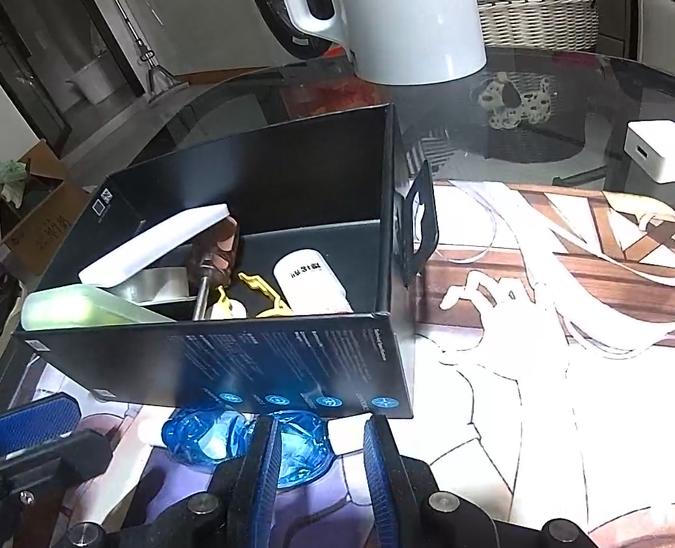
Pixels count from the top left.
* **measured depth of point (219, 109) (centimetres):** 45.2
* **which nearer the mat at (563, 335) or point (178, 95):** mat at (563, 335)
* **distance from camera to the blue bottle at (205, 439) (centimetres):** 15.9
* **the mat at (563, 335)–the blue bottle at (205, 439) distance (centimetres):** 16.6
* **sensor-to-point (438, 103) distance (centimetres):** 31.8
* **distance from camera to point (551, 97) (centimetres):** 29.4
